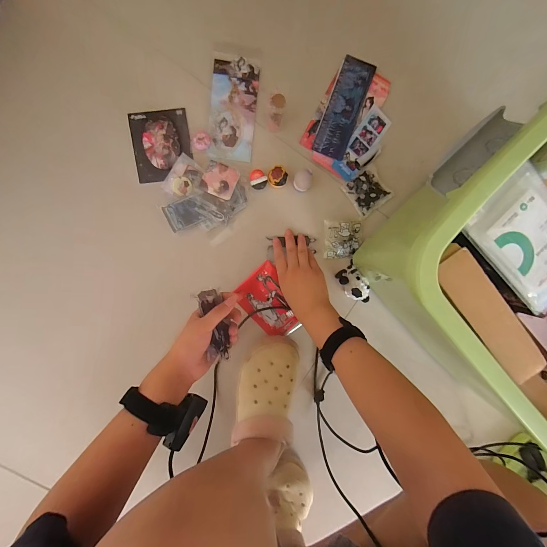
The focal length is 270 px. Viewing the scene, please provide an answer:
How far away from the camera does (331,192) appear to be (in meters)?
0.489

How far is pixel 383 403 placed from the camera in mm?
274

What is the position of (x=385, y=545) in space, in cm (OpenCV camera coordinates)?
(14.6, 35.2, 34.8)

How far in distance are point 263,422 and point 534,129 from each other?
1.602 feet

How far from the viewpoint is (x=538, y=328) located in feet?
1.160

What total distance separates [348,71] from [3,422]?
117.4 cm

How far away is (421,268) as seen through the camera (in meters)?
0.242

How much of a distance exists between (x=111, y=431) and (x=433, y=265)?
1.248ft

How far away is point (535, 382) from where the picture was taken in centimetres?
34.2

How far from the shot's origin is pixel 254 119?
48.2 centimetres

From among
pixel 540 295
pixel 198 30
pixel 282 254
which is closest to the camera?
pixel 540 295

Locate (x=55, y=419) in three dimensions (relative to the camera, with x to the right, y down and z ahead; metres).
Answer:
(-0.681, 0.455, 0.838)

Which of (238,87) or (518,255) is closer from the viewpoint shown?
(518,255)

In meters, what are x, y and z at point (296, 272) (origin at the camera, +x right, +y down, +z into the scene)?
(0.037, -0.002, 0.440)

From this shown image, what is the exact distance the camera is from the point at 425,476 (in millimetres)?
228

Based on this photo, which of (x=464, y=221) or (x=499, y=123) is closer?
(x=464, y=221)

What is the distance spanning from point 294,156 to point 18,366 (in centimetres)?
91.6

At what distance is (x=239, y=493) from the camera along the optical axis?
0.234 m

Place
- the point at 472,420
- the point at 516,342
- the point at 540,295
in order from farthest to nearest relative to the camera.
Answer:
the point at 472,420
the point at 540,295
the point at 516,342

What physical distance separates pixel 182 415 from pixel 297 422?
27.7 centimetres

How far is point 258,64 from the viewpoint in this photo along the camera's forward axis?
472 millimetres

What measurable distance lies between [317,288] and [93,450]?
13.43 inches
